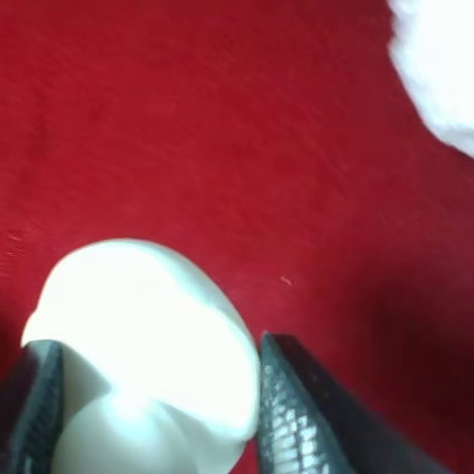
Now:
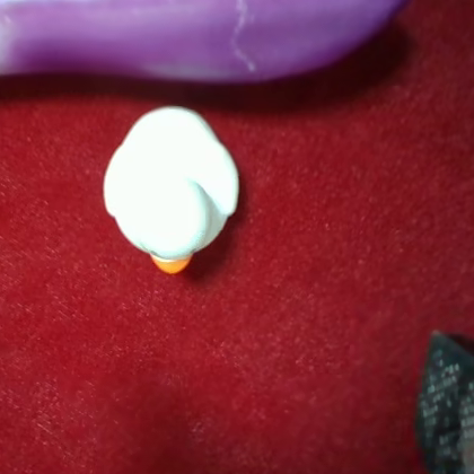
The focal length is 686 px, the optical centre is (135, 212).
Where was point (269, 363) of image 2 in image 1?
out of view
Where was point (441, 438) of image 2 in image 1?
on the gripper
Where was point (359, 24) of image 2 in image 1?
out of view
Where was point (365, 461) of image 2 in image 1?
out of view
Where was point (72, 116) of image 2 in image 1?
out of view
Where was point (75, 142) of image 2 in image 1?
out of view
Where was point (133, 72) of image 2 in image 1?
out of view
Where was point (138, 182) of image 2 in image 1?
out of view
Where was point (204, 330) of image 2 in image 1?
out of view
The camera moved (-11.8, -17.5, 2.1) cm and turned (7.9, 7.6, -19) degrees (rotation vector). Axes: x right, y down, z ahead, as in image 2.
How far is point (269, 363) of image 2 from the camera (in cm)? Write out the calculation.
Same point in image 1: out of view, so can't triangulate
Estimated depth ≈ 25.5 cm
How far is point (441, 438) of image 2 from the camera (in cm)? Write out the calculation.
Same point in image 1: it moves with the camera, so can't triangulate
Estimated depth ≈ 12.0 cm
